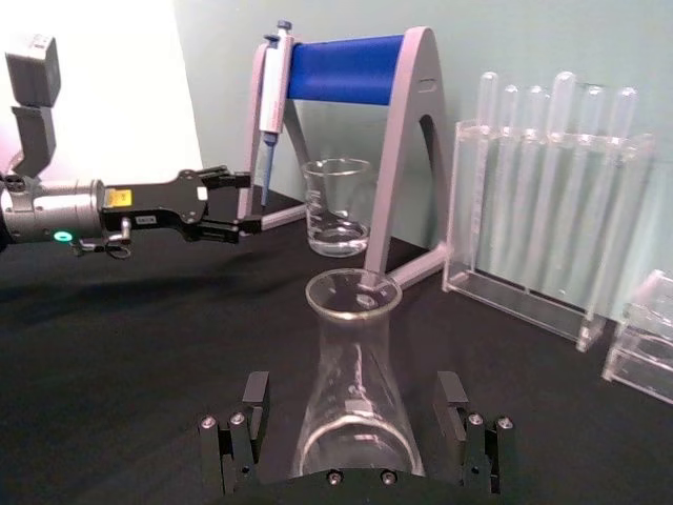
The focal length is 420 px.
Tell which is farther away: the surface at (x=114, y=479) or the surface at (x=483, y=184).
The surface at (x=483, y=184)
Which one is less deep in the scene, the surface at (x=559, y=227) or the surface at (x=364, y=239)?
The surface at (x=559, y=227)
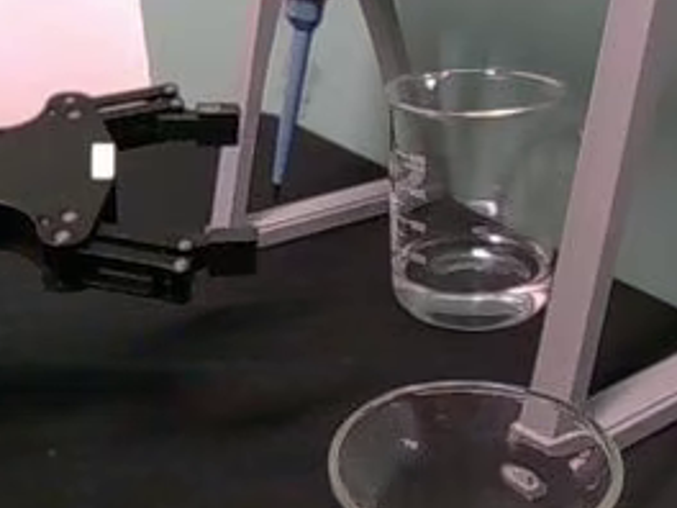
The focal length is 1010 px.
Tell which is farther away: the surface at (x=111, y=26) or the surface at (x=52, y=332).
The surface at (x=111, y=26)
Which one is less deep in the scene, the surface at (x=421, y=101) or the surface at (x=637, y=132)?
The surface at (x=637, y=132)
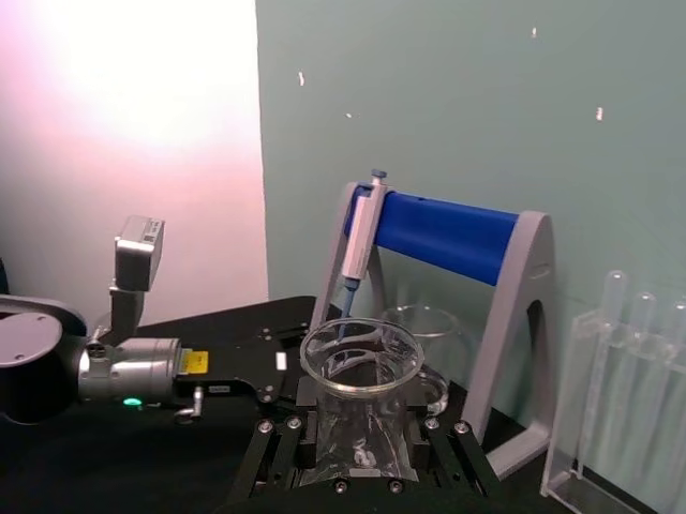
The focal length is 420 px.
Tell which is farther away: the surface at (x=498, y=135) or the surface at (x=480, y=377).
The surface at (x=498, y=135)
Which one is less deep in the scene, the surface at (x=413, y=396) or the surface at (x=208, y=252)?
The surface at (x=413, y=396)
